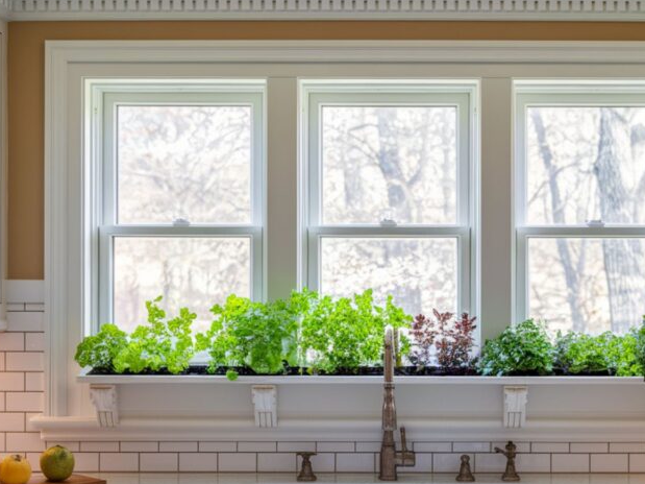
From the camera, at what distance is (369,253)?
330 cm

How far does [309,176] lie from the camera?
3.30 meters

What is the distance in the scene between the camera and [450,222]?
3292mm

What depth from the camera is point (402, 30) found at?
3157 millimetres

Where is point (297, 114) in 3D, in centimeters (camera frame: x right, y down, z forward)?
(-8, -40, 319)

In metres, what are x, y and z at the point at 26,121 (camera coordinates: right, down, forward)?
(-0.92, -0.38, 3.23)

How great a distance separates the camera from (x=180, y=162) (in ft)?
11.0

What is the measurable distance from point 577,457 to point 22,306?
1.80 meters

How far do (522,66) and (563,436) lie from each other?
116 cm

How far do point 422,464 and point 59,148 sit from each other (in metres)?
1.50

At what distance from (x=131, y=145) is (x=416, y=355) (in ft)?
3.76

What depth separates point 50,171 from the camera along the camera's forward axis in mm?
3208

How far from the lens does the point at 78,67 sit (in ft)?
10.6

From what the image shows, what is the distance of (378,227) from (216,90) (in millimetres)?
689

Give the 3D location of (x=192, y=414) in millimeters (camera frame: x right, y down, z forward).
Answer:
(-402, 534, 3180)

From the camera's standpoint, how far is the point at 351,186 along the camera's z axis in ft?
10.9

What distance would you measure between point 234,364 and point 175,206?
1.88 feet

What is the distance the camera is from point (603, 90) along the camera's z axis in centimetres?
324
